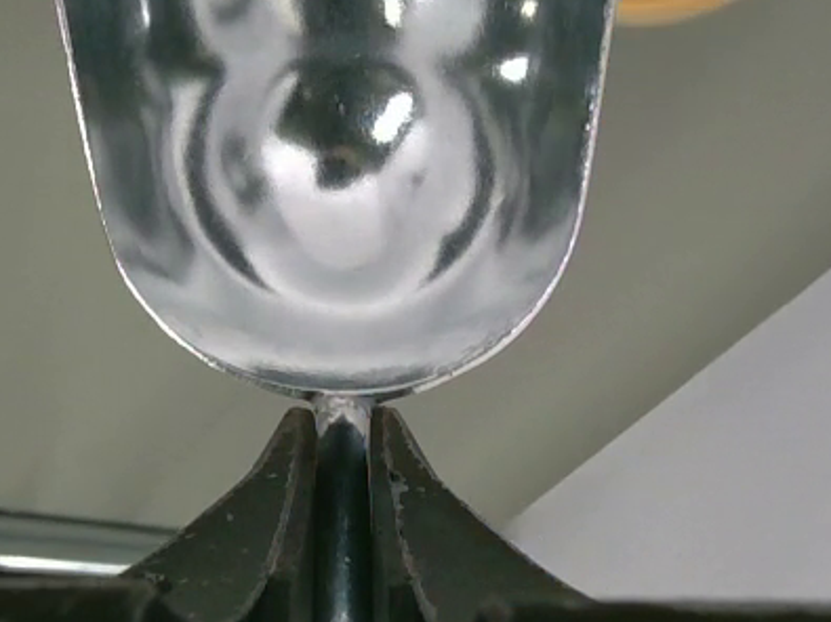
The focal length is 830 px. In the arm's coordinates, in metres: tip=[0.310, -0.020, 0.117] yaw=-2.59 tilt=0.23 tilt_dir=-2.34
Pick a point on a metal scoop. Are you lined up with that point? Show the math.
Metal scoop: pixel (335, 9)
Where the gripper would land: (267, 113)
Offset right in the picture ≈ -0.002 m
Offset up in the picture ≈ 0.080 m
Picture right, in the arm's axes = (cos(yaw), sin(yaw)) = (cos(-2.59), sin(-2.59)) = (-0.852, -0.524)
Picture up, in the arm's axes = (-sin(yaw), cos(yaw)) = (0.524, -0.852)
Move = offset right × picture right + offset up × picture up = -0.002 × (-0.852, -0.524) + 0.080 × (0.524, -0.852) = (0.044, -0.067) m
New position = tip + move = (0.310, -0.020) + (0.044, -0.067) = (0.354, -0.087) m
Distance to move = √(0.044² + (-0.067)²) = 0.080 m
Lined up (within 0.02 m)? 0.080 ≥ 0.02, so no
